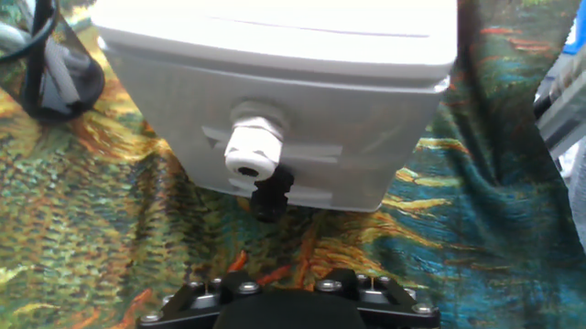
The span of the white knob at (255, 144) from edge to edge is 2.5 cm.
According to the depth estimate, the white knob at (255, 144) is 19.8 cm from the camera.
